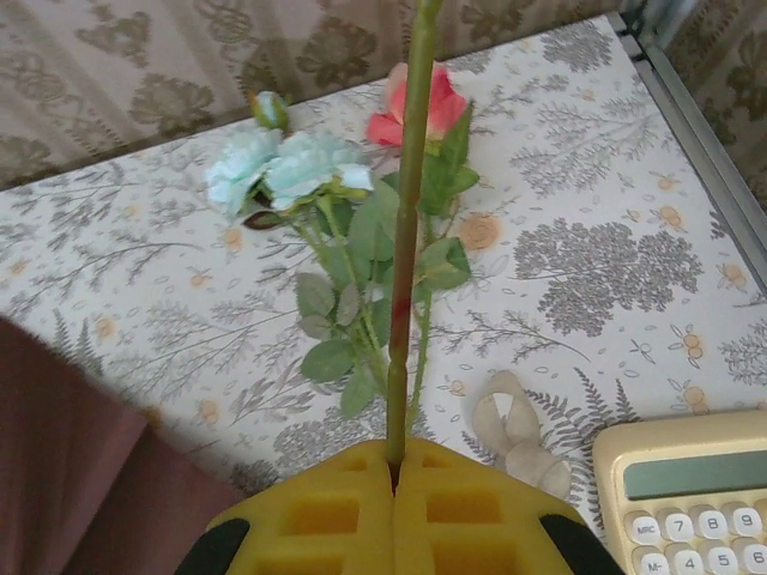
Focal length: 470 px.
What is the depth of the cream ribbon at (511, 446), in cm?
29.8
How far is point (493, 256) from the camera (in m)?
0.35
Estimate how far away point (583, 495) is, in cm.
29.6
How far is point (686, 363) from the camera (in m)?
0.32
